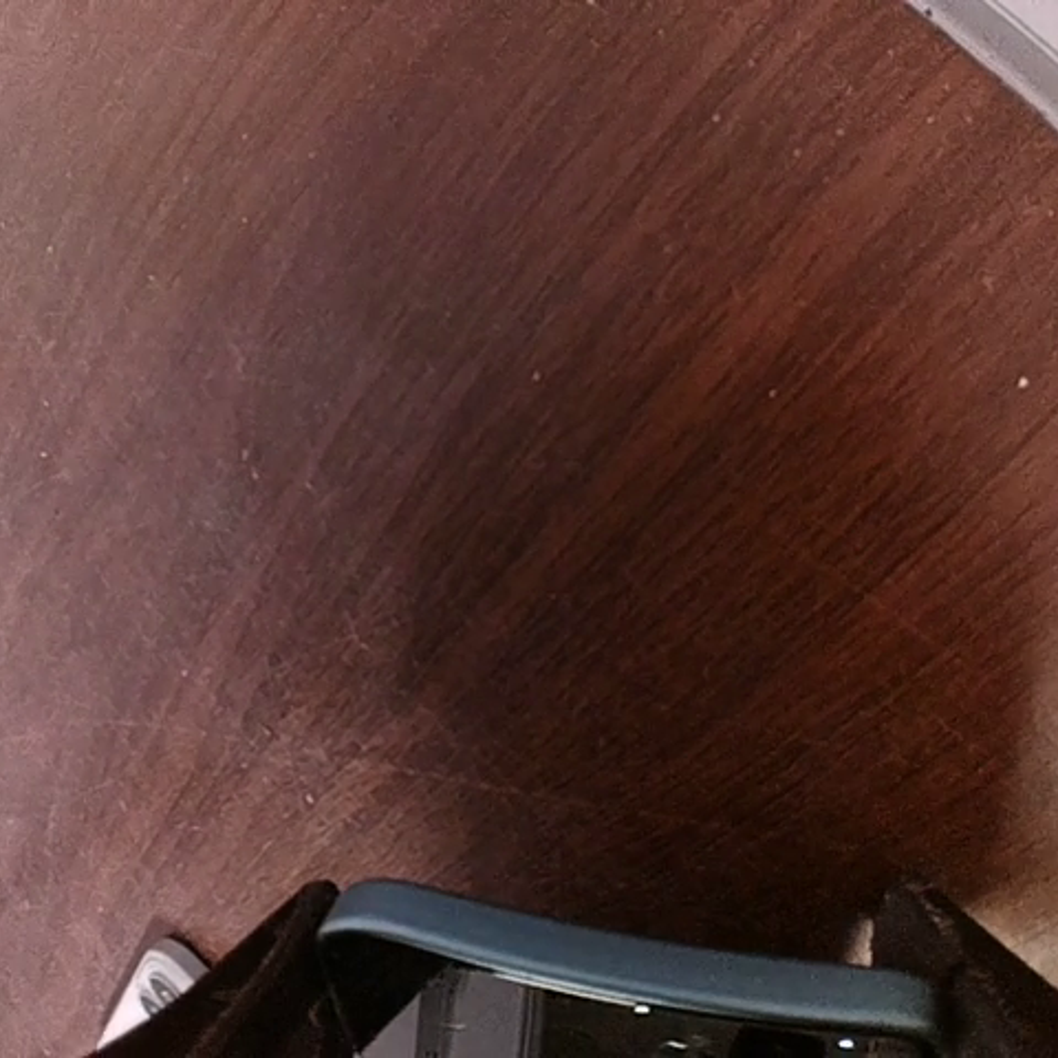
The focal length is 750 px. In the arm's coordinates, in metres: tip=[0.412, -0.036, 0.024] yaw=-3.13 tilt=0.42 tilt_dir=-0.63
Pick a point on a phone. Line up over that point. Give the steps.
Phone: at (437, 975)
Where the gripper would land: (612, 923)
Offset right in the picture ≈ -0.015 m
Offset up in the picture ≈ 0.002 m
Picture right, in the arm's axes = (cos(yaw), sin(yaw)) = (cos(-3.13), sin(-3.13)) = (-1.000, -0.012)
Picture up, in the arm's axes = (-sin(yaw), cos(yaw)) = (0.012, -1.000)
Move = offset right · picture right + offset up · picture up = -0.015 · (-1.000, -0.012) + 0.002 · (0.012, -1.000) = (0.015, -0.002) m
Target = tip + move = (0.412, -0.036) + (0.015, -0.002) = (0.427, -0.038) m
Length of the move = √(0.015² + (-0.002)²) = 0.015 m
Lined up before moving (within 0.02 m)? 0.015 < 0.02, so yes
